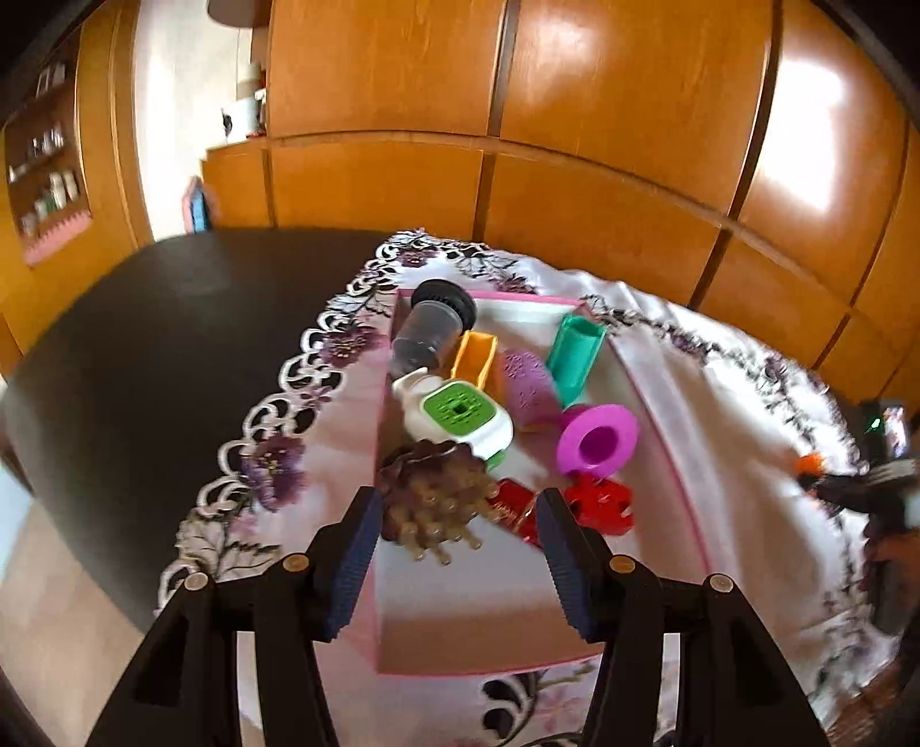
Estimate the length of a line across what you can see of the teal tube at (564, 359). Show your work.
Actual span ≈ 3.5 cm
Opposite edges: (548, 354), (591, 368)
Span in pixels = √((591 - 548)² + (368 - 354)²) = 45 px
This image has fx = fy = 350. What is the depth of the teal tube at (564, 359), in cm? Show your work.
Depth = focal length · actual span / span in pixels = 350 · 3.5 / 45 = 27.2 cm
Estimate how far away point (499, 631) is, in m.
0.154
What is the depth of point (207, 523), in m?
0.173
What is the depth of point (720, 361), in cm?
36.4
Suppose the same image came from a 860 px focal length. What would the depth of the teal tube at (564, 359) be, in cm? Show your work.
Depth = focal length · actual span / span in pixels = 860 · 3.5 / 45 = 66.9 cm
